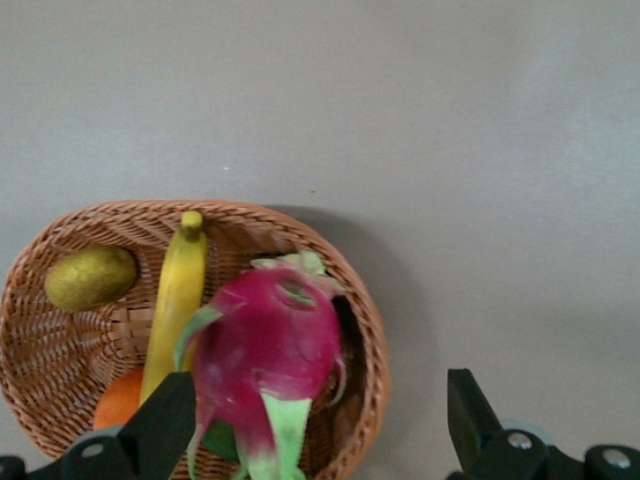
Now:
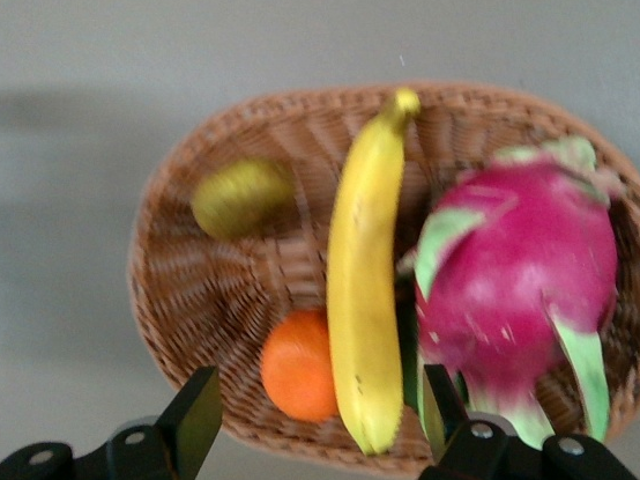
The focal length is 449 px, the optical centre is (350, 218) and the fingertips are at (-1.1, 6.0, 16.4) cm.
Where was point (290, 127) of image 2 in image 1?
[126, 226]
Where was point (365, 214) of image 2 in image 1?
[172, 298]
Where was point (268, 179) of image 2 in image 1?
[106, 267]
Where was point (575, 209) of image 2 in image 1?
[288, 310]
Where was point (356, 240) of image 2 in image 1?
[164, 318]
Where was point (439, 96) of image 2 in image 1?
[227, 213]
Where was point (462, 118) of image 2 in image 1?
[248, 228]
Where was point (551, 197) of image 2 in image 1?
[269, 301]
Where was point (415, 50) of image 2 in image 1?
[236, 163]
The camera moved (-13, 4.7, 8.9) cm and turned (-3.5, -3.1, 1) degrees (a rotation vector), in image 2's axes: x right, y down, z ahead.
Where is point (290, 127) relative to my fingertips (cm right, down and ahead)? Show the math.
In image 1: (126, 226)
Lens distortion: small
Without the rotation = (126, 226) rotated by (3.5, 3.1, -1) degrees = (155, 202)
Parallax in x = 155 - 290 = -135 px
Pixels from centre = 155 - 350 = -195 px
Depth = (focal length * move right - pixels from centre * move ahead) / parallax = (449 * (-13) - (-195) * 8.9) / (-135) = (-5837 - (-1735.5)) / (-135) = -4101.5 / (-135) = 30.4 cm
Right of the camera = (x - centre x) * depth / focal length = (290 - 350) * 30.4 / 449 = -4.1 cm
Down from the camera = (y - centre y) * depth / focal length = (127 - 218) * 30.4 / 449 = -6.2 cm
Offset = (right, down, depth) - fingertips = (-4.1, -6.2, 30.4) - (-1.1, 6.0, 16.4) = (-3.0, -12.2, 14.0) cm
Between the fingers? no
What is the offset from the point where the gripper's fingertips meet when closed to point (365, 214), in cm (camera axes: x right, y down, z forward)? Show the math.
In image 1: (172, 298)
Lens distortion: small
Without the rotation = (172, 298) rotated by (3.5, 3.1, -1) degrees = (202, 271)
Parallax in x = 202 - 365 = -163 px
Pixels from centre = 202 - 350 = -148 px
Depth = (focal length * move right - pixels from centre * move ahead) / parallax = (449 * (-13) - (-148) * 8.9) / (-163) = (-5837 - (-1317.2)) / (-163) = -4519.8 / (-163) = 27.7 cm
Right of the camera = (x - centre x) * depth / focal length = (365 - 350) * 27.7 / 449 = 0.9 cm
Down from the camera = (y - centre y) * depth / focal length = (214 - 218) * 27.7 / 449 = -0.2 cm
Offset = (right, down, depth) - fingertips = (0.9, -0.2, 27.7) - (-1.1, 6.0, 16.4) = (2.0, -6.2, 11.3) cm
Between the fingers? no
